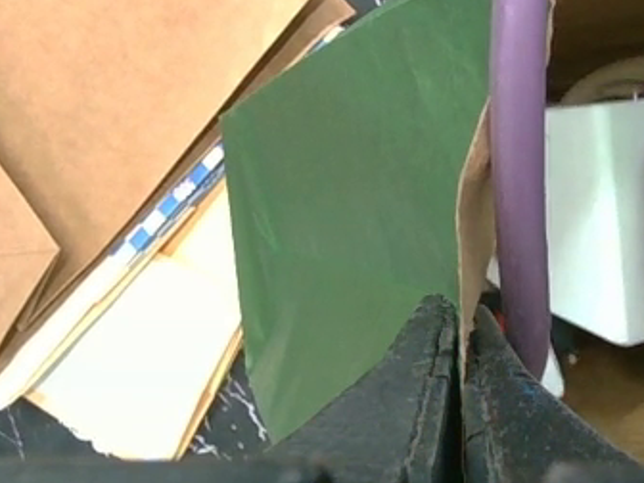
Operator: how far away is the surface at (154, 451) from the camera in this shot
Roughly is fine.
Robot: ~47 centimeters
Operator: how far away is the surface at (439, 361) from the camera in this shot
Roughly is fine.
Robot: ~11 centimeters
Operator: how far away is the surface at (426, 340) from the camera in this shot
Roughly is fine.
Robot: ~12 centimeters
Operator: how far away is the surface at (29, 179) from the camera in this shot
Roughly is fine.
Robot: ~50 centimeters
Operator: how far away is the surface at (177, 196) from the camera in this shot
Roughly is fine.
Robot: ~46 centimeters
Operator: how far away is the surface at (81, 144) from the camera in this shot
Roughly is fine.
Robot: ~49 centimeters
